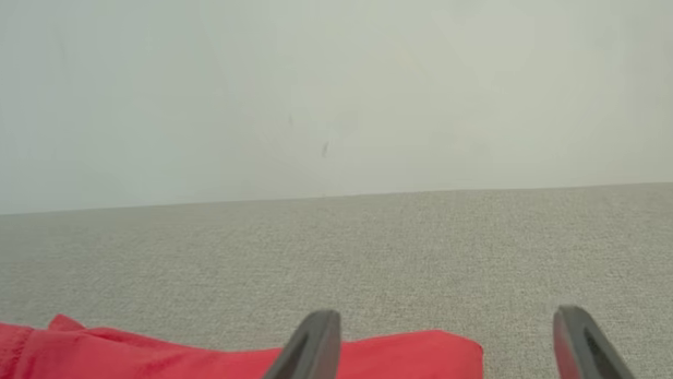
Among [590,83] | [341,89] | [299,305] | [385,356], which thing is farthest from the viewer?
[341,89]

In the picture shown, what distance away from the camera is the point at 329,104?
64.4 cm

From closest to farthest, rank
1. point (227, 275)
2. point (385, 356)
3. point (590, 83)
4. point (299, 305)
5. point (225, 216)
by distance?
point (385, 356)
point (299, 305)
point (227, 275)
point (225, 216)
point (590, 83)

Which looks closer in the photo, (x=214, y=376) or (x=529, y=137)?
(x=214, y=376)

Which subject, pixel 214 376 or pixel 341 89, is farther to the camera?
pixel 341 89

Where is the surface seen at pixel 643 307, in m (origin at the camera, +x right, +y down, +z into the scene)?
(0.166, 0.060, 0.262)

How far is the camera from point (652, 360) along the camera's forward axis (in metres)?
0.223

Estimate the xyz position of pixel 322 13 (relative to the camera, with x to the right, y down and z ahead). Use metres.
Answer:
(-0.009, -0.176, 0.617)

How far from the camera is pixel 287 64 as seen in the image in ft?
2.106

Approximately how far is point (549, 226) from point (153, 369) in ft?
0.880

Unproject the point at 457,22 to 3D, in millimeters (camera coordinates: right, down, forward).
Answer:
(127, -171, 588)

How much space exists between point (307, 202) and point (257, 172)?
0.206 meters

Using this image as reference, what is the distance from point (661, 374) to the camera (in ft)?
0.702

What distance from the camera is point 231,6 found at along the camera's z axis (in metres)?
0.636

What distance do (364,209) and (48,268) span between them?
22.4 cm

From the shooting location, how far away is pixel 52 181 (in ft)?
2.451

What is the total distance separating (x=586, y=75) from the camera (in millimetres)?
571

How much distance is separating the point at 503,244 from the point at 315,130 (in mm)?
349

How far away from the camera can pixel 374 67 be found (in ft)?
2.038

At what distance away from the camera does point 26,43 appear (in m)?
0.696

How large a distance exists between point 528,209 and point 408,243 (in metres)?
0.111

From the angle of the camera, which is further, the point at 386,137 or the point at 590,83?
the point at 386,137

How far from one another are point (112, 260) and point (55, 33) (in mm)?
372
